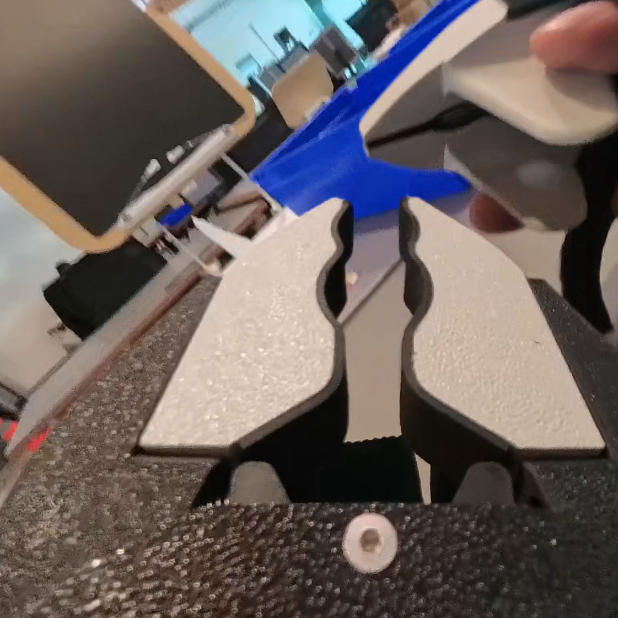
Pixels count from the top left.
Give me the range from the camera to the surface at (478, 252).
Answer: Depth: 9.6 centimeters.
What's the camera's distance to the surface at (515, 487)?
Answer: The depth is 6.3 centimeters.
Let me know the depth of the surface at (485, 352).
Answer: It's 7.5 centimeters away.
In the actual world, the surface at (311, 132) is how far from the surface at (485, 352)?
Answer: Estimated: 56.4 centimeters.
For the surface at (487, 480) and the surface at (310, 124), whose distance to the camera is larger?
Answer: The surface at (310, 124) is more distant.
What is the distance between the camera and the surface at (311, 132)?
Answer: Depth: 57.9 centimeters.
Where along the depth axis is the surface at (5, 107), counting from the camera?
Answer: Estimated at 64.6 centimeters.
